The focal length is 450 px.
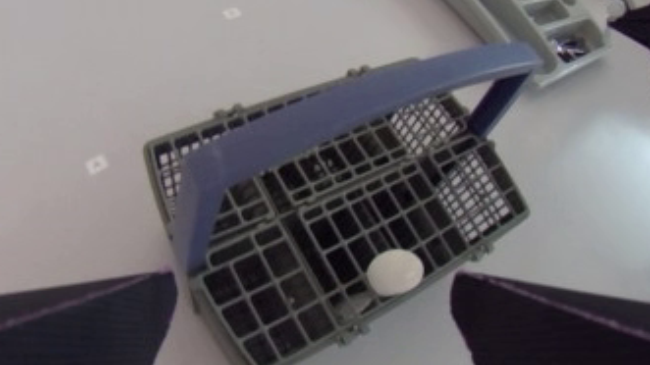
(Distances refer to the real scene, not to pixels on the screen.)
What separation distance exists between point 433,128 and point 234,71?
0.226 metres

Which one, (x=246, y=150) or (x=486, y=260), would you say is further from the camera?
(x=486, y=260)

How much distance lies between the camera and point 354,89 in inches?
6.79

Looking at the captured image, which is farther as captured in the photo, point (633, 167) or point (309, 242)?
point (633, 167)

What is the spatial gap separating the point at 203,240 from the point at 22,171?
264 millimetres

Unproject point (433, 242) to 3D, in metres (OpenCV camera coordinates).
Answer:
(0.067, 0.037, 0.269)

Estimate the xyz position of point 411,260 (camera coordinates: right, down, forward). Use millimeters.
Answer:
(45, 40, 224)

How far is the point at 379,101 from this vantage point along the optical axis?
17.3 centimetres

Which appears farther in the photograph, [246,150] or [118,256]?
[118,256]

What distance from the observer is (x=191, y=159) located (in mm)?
154

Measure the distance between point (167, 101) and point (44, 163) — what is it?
0.133 metres

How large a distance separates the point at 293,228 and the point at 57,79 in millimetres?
313

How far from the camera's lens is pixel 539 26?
0.556m

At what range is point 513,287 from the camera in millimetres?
79

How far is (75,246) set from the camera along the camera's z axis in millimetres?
320

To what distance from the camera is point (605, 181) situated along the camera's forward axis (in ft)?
1.659

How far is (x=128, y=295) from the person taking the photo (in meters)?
0.081

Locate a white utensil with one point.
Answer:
(391, 271)
